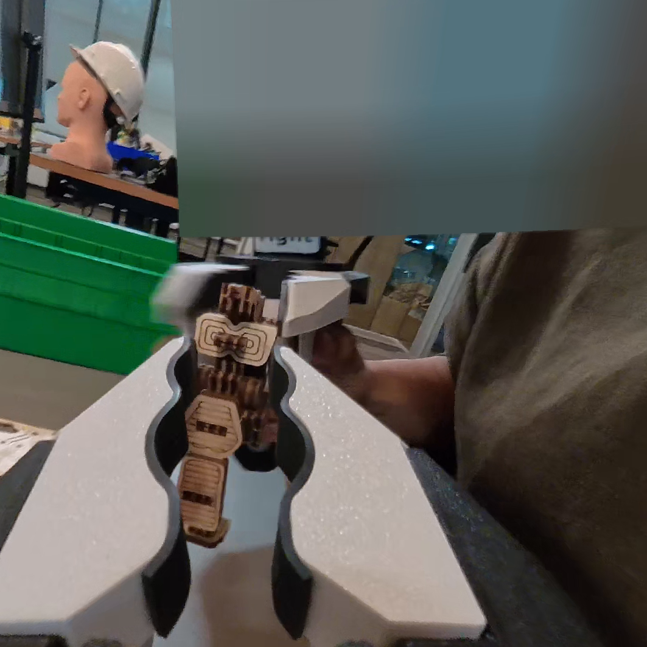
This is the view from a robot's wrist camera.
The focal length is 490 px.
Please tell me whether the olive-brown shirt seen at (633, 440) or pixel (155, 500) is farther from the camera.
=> The olive-brown shirt seen at (633, 440).
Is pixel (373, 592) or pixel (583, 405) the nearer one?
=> Pixel (373, 592).
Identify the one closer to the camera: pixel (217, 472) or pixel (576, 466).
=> Pixel (217, 472).
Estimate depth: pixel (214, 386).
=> About 140 mm.
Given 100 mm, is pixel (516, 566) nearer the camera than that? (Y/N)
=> Y.
